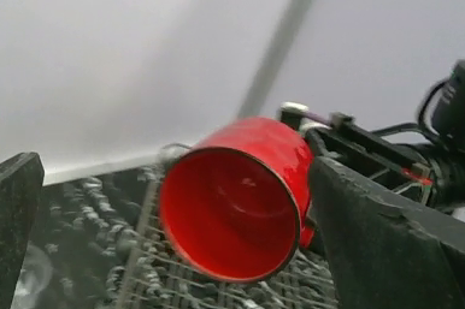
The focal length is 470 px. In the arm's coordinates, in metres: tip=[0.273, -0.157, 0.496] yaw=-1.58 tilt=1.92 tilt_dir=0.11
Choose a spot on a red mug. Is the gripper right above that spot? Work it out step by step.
Red mug: at (234, 198)
Spot straight below the gripper: below the image
Gap right in the image ≈ 0.083 m
Gap up in the image ≈ 0.154 m
Image right, in the arm's axes = (cos(yaw), sin(yaw)) = (cos(-1.58), sin(-1.58)) = (-0.009, -1.000)
Image up, in the arm's axes = (-sin(yaw), cos(yaw)) = (1.000, -0.009)
Move = gap right × image right + gap up × image up = 0.083 × (-0.009, -1.000) + 0.154 × (1.000, -0.009) = (0.153, -0.084) m
New position = tip + move = (0.273, -0.157) + (0.153, -0.084) = (0.426, -0.241) m
Distance to move = √(0.153² + (-0.084)²) = 0.175 m
Lined up (within 0.02 m)? 0.175 ≥ 0.02, so no
